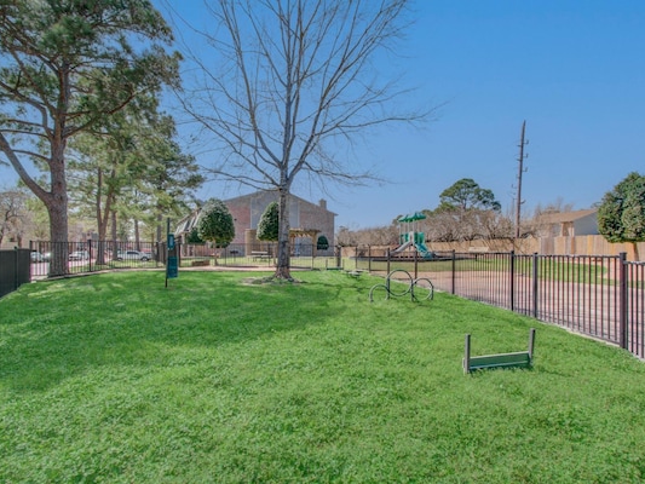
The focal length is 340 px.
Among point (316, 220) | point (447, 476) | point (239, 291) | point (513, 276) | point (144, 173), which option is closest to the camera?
point (447, 476)

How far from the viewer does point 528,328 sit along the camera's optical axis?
526 cm

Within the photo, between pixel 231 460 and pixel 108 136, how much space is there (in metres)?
15.7

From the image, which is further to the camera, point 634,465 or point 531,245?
point 531,245

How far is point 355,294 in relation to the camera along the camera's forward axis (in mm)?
8086

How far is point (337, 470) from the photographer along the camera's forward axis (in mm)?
2213

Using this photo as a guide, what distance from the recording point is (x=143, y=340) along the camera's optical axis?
481cm

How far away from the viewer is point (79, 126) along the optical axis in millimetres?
13508

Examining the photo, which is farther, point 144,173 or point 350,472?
point 144,173

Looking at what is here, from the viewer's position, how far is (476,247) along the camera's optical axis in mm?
25400

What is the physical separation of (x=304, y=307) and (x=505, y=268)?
449cm

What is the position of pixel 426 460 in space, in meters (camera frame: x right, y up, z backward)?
(0.71, -1.48, -2.26)

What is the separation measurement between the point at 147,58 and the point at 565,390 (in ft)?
49.1

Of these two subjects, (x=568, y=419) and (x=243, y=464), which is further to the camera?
(x=568, y=419)

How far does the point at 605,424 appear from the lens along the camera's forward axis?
2.64 m

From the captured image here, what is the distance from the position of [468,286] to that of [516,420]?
21.8 feet

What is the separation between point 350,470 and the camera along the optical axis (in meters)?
2.20

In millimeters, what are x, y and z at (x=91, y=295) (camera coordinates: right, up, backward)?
(-5269, -1241, -8067)

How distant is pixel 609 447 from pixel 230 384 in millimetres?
3162

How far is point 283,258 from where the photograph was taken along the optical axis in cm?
1084

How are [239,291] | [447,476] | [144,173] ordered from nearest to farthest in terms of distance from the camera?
1. [447,476]
2. [239,291]
3. [144,173]

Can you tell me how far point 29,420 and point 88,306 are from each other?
4.68 meters

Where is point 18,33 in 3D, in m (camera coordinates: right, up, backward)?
(-9.47, 6.53, -11.14)
